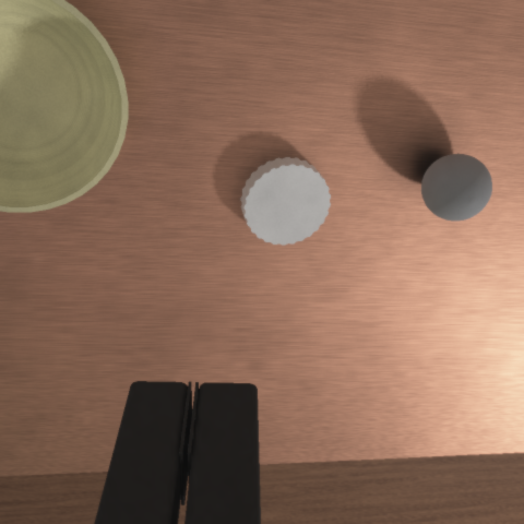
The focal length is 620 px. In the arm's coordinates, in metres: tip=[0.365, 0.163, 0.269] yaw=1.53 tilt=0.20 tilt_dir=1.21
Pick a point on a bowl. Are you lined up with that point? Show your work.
Bowl: pixel (3, 99)
Going straight down, the gripper lands at: (144, 104)
Gap right in the image ≈ -0.071 m
Gap up in the image ≈ 0.007 m
Image right, in the arm's axes = (cos(yaw), sin(yaw)) = (cos(1.53), sin(1.53)) = (0.041, 0.999)
Image up, in the arm's axes = (-sin(yaw), cos(yaw)) = (-0.999, 0.041)
Move = gap right × image right + gap up × image up = -0.071 × (0.041, 0.999) + 0.007 × (-0.999, 0.041) = (-0.010, -0.071) m
Goal = tip + move = (0.365, 0.163) + (-0.010, -0.071) = (0.355, 0.092) m
Distance to move = √((-0.010)² + (-0.071)²) = 0.072 m
Lined up (within 0.02 m)? 0.072 ≥ 0.02, so no
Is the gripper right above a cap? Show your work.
Cap: pixel (285, 201)
Going straight down, the gripper lands at: (144, 104)
Gap right in the image ≈ 0.078 m
Gap up in the image ≈ -0.058 m
Image right, in the arm's axes = (cos(yaw), sin(yaw)) = (cos(1.53), sin(1.53)) = (0.041, 0.999)
Image up, in the arm's axes = (-sin(yaw), cos(yaw)) = (-0.999, 0.041)
Move = gap right × image right + gap up × image up = 0.078 × (0.041, 0.999) + (-0.058) × (-0.999, 0.041) = (0.061, 0.076) m
Goal = tip + move = (0.365, 0.163) + (0.061, 0.076) = (0.426, 0.239) m
Distance to move = √(0.061² + 0.076²) = 0.097 m
Lined up (within 0.02 m)? 0.097 ≥ 0.02, so no
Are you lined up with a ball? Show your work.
Ball: pixel (456, 187)
Going straight down, the gripper lands at: (144, 104)
Gap right in the image ≈ 0.171 m
Gap up in the image ≈ -0.045 m
Image right, in the arm's axes = (cos(yaw), sin(yaw)) = (cos(1.53), sin(1.53)) = (0.041, 0.999)
Image up, in the arm's axes = (-sin(yaw), cos(yaw)) = (-0.999, 0.041)
Move = gap right × image right + gap up × image up = 0.171 × (0.041, 0.999) + (-0.045) × (-0.999, 0.041) = (0.052, 0.169) m
Goal = tip + move = (0.365, 0.163) + (0.052, 0.169) = (0.417, 0.332) m
Distance to move = √(0.052² + 0.169²) = 0.177 m
Lined up (within 0.02 m)? 0.177 ≥ 0.02, so no
